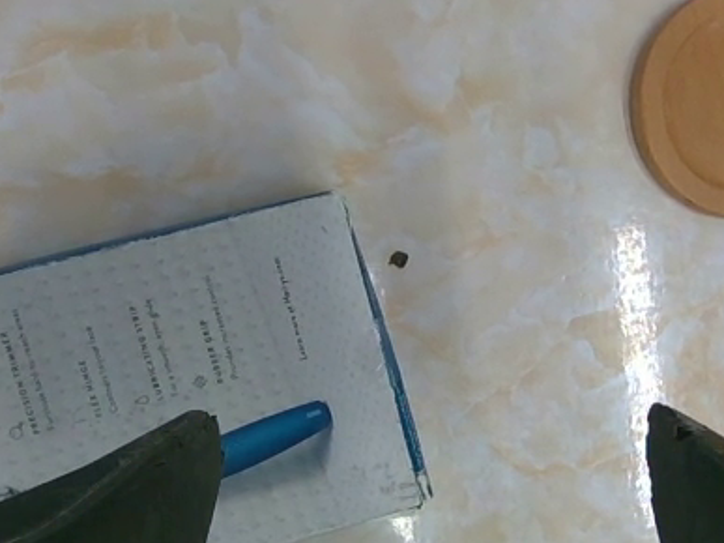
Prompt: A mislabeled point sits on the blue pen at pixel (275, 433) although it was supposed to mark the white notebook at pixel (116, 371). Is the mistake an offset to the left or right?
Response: right

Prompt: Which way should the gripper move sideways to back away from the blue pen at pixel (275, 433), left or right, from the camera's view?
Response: right

